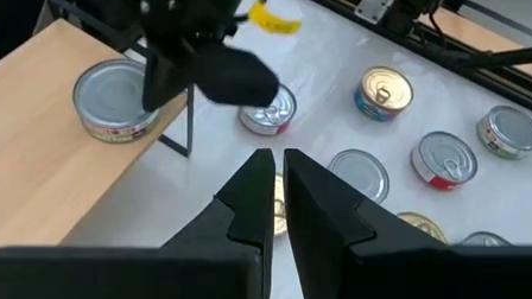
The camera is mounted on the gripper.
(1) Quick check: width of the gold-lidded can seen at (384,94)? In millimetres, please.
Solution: About 79 millimetres
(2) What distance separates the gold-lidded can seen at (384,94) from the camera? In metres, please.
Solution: About 0.614 metres
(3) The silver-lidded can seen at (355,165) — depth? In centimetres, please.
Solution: About 54.2 centimetres
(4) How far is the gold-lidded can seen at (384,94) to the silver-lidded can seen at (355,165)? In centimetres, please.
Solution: About 14.2 centimetres
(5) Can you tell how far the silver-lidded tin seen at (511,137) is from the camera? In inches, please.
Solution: About 24.1 inches
